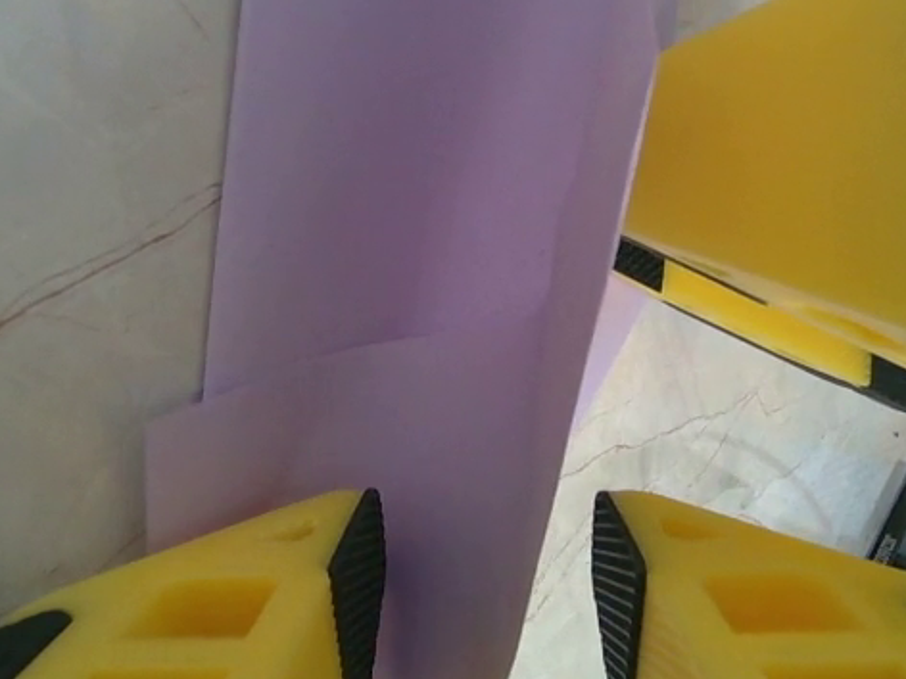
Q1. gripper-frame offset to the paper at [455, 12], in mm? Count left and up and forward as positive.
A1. [4, 56, 39]

